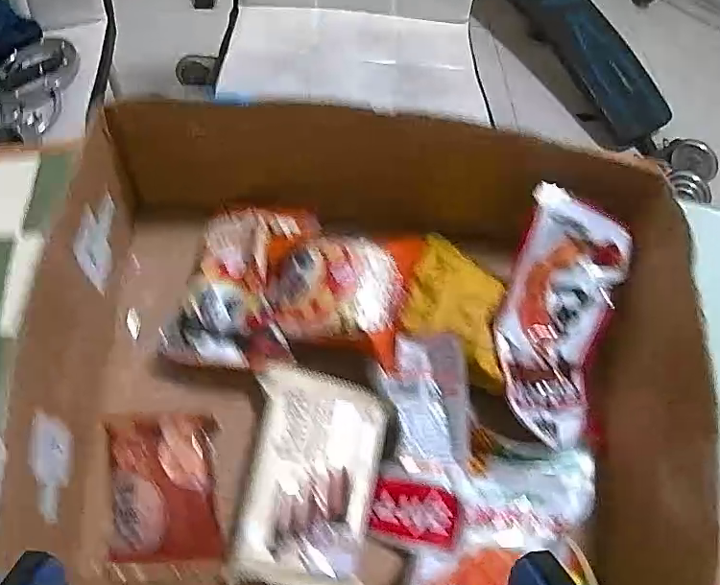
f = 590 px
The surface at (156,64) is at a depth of 139 cm.
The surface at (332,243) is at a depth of 34 cm.
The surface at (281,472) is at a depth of 29 cm.
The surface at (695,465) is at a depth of 27 cm.
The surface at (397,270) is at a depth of 34 cm.
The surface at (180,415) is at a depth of 32 cm.
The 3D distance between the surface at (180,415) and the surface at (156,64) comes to 133 cm.
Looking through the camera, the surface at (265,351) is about 31 cm away.
